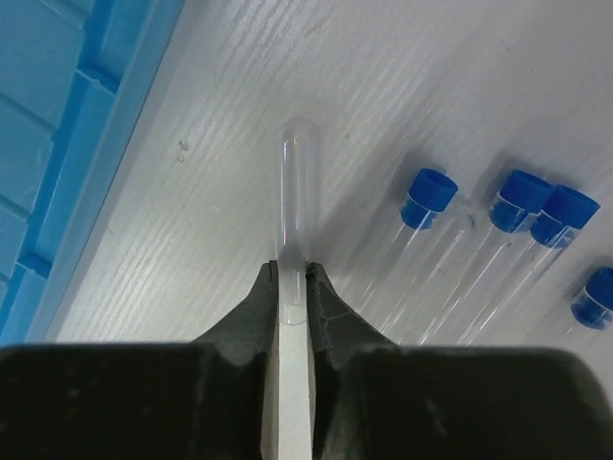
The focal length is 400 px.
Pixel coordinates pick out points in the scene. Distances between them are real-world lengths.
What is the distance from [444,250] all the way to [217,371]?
11.9 cm

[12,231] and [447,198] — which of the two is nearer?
[447,198]

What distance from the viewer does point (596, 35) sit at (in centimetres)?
10.5

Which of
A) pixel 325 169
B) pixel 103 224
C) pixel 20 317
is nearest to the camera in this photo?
pixel 325 169

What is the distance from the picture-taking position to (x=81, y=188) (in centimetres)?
14.6

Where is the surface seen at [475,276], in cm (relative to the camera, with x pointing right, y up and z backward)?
(6.1, -1.7, -14.3)

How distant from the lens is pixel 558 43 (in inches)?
4.21

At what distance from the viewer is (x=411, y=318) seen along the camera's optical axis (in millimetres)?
157

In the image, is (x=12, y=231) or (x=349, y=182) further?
(x=12, y=231)

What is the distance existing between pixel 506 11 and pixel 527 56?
13mm

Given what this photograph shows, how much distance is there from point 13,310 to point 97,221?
0.242 feet

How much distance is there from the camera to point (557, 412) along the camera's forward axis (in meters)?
0.03

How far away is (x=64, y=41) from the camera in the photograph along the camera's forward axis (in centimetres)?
12.2

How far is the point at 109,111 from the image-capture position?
0.13 metres

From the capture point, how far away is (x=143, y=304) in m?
0.18

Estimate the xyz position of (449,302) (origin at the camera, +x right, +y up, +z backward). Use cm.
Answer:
(5.4, -2.7, -15.0)

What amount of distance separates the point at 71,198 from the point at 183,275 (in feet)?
0.17
